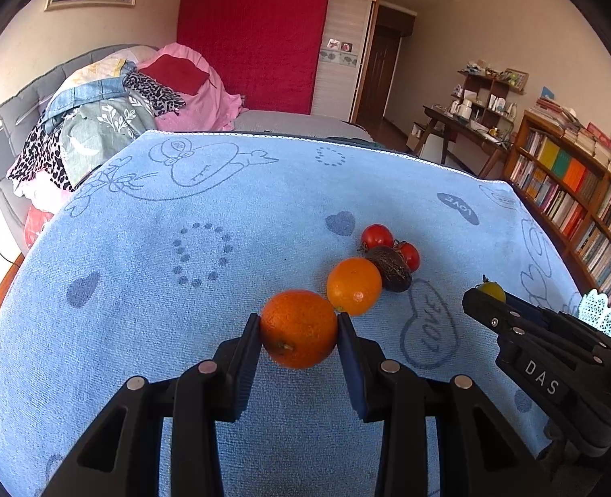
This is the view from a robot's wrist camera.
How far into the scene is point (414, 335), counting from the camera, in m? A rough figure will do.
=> 0.16 metres
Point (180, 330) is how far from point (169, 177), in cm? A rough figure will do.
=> 19 centimetres
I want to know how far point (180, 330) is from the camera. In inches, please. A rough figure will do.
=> 5 inches
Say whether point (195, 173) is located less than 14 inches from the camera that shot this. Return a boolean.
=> True
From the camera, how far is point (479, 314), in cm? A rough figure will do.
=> 13 centimetres
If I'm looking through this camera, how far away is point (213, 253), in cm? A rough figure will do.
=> 18 centimetres
